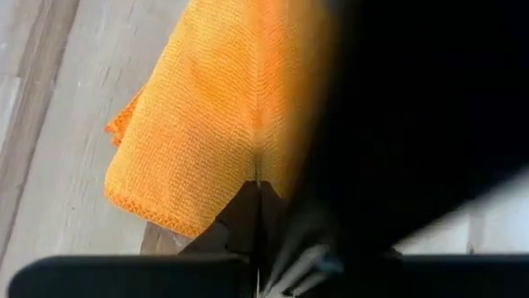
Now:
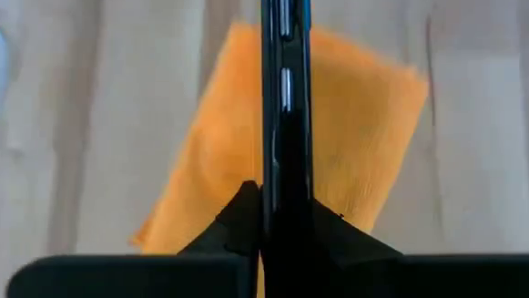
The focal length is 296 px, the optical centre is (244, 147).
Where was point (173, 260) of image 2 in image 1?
on the gripper
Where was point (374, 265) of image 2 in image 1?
on the gripper
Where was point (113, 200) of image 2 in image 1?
[78, 105]
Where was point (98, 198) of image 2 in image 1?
[60, 100]
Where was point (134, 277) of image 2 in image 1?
on the gripper
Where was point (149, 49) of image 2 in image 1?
out of view
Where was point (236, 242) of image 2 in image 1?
on the gripper
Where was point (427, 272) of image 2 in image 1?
on the gripper
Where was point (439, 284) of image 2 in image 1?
on the gripper
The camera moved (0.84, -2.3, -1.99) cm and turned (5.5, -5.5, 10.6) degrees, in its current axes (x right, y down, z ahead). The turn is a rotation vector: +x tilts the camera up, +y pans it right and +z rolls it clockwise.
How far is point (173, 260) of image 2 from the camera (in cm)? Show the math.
Match in image 1: it moves with the camera, so can't triangulate
Depth by eye ≈ 3.6 cm
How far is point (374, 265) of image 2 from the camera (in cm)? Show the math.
Match in image 1: it moves with the camera, so can't triangulate
Depth by eye ≈ 4.5 cm
